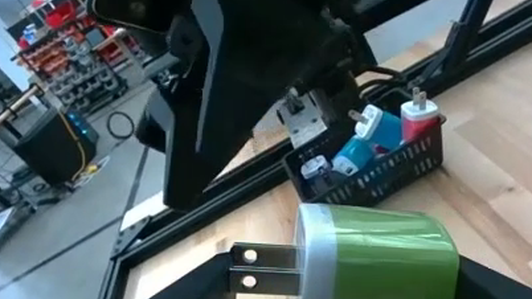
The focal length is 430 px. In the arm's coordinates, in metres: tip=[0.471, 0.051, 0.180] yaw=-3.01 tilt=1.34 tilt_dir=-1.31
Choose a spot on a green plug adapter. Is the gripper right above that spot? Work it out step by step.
Green plug adapter: pixel (377, 275)
Where the gripper would land: (341, 267)
Offset right in the picture: about 0.012 m
Offset up in the picture: about -0.018 m
Picture right, in the arm's axes = (cos(yaw), sin(yaw)) = (cos(-3.01), sin(-3.01)) = (-0.991, -0.131)
Picture up, in the arm's axes = (-sin(yaw), cos(yaw)) = (0.131, -0.991)
Move = offset right * picture right + offset up * picture up = 0.012 * (-0.991, -0.131) + (-0.018) * (0.131, -0.991) = (-0.014, 0.016) m
Target = tip + move = (0.471, 0.051) + (-0.014, 0.016) = (0.457, 0.067) m
Distance to move = sqrt((-0.014)^2 + 0.016^2) = 0.021 m
Lined up (within 0.02 m)? 0.021 >= 0.02, so no
